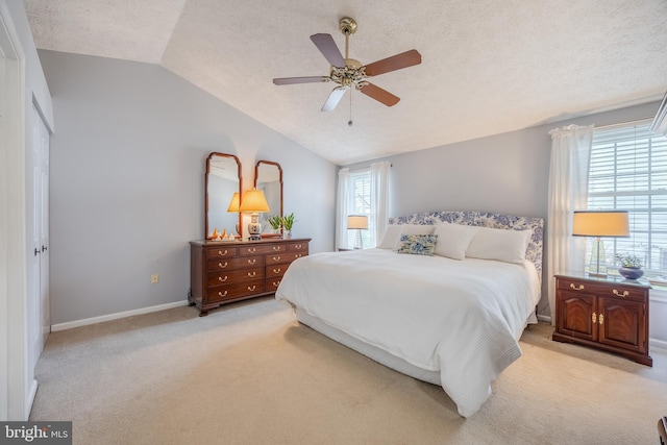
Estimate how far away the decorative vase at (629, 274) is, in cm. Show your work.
Endpoints: (618, 271), (644, 273)
Real span: about 23.4 cm
Apparent span = sqrt((644 - 618)^2 + (273 - 271)^2) = 26 px
Focal length: about 270 px
Depth = focal length * real span / apparent span = 270 * 23.4 / 26 = 243.0 cm
